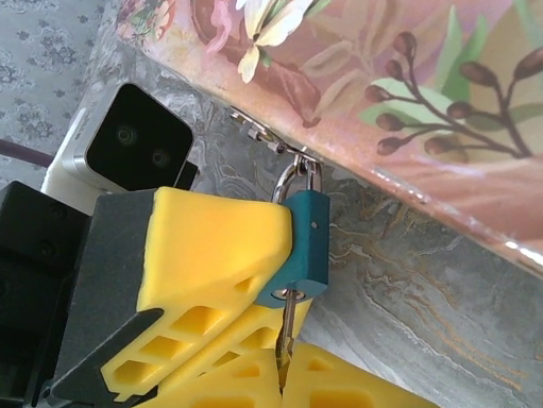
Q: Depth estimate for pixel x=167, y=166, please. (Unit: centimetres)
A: That's 18.4 centimetres.
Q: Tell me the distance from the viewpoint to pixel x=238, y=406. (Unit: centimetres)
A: Roughly 7.1 centimetres from the viewpoint.
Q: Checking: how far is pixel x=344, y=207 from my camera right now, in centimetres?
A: About 17.7 centimetres.
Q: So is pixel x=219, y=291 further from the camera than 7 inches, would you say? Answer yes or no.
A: No.
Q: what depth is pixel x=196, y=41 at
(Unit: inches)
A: Approximately 4.8 inches.
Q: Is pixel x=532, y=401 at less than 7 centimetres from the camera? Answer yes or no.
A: No.
